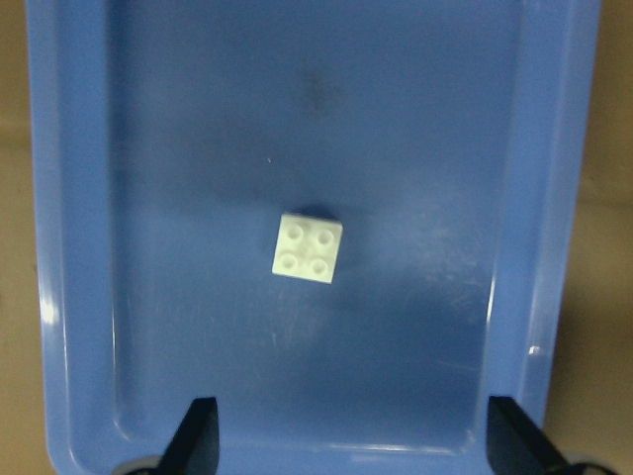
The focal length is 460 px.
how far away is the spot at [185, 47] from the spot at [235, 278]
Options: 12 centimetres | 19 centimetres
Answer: 12 centimetres
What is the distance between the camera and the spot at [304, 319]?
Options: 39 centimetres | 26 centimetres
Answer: 26 centimetres
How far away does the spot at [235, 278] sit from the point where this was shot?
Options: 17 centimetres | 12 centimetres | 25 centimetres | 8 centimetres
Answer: 25 centimetres
